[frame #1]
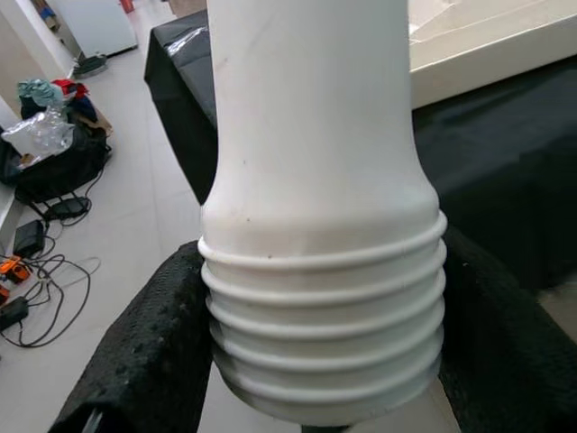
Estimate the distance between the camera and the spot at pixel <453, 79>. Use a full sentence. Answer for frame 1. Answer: Seen from the camera, the spot at pixel <453, 79> lies at a depth of 12.2 inches.
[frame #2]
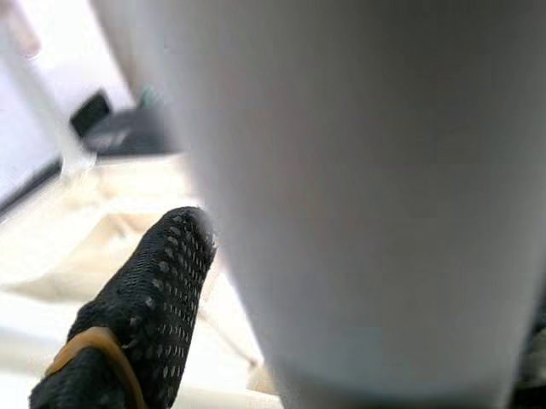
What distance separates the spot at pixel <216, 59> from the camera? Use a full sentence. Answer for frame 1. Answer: From the lens, the spot at pixel <216, 59> is about 2.7 inches away.
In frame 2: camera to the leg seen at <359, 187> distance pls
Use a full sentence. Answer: The leg seen at <359, 187> is at a depth of 2.1 inches.
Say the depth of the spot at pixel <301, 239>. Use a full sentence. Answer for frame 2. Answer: The picture puts the spot at pixel <301, 239> at a depth of 2.4 inches.
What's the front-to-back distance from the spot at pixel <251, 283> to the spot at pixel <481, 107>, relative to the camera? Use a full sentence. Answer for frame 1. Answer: The depth of the spot at pixel <481, 107> exceeds that of the spot at pixel <251, 283> by 9.0 inches.
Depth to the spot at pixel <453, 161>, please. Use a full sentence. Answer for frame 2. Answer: The picture puts the spot at pixel <453, 161> at a depth of 2.0 inches.
